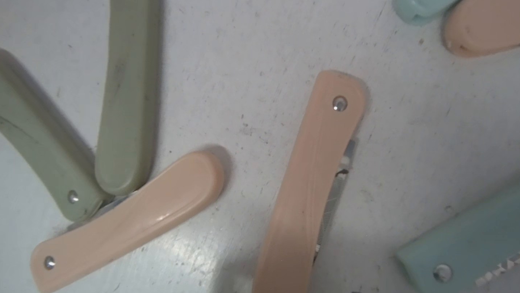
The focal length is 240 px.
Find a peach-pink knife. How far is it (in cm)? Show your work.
Location: (307, 202)
Endpoints: (278, 191), (335, 209)
Apparent span = √((335 − 278)² + (209 − 191)²) = 60 px
Physical span ≈ 2.5 cm
Depth = focal length × physical span / apparent span = 240 × 2.5 / 60 = 10.0 cm
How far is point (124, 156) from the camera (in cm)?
10.8
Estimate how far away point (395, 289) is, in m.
0.097
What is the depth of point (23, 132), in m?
0.112
